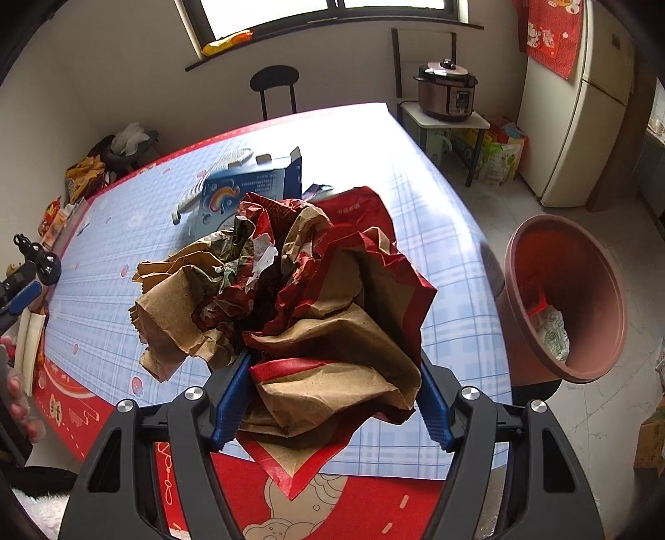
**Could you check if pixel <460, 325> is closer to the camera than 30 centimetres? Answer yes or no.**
yes

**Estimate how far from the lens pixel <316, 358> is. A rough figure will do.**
approx. 9 centimetres

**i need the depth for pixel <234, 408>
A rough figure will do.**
approx. 8 centimetres

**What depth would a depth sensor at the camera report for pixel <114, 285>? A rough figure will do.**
approx. 35 centimetres

